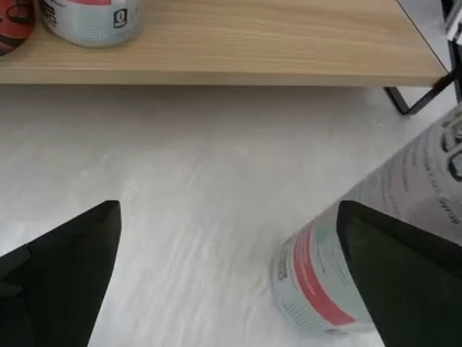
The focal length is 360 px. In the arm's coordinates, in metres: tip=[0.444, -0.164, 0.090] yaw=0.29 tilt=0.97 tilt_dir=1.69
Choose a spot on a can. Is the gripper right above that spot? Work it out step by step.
Can: at (410, 193)
Where the gripper would land: (170, 288)
Offset right in the image ≈ 0.054 m
Offset up in the image ≈ 0.006 m
Image right, in the arm's axes = (cos(yaw), sin(yaw)) = (cos(0.29), sin(0.29)) = (0.958, 0.286)
Image up, in the arm's axes = (-sin(yaw), cos(yaw)) = (-0.286, 0.958)
Move = offset right × image right + offset up × image up = 0.054 × (0.958, 0.286) + 0.006 × (-0.286, 0.958) = (0.050, 0.021) m
New position = tip + move = (0.444, -0.164) + (0.050, 0.021) = (0.494, -0.143) m
Length of the move = √(0.050² + 0.021²) = 0.054 m
Lined up (within 0.02 m)? 0.054 ≥ 0.02, so no
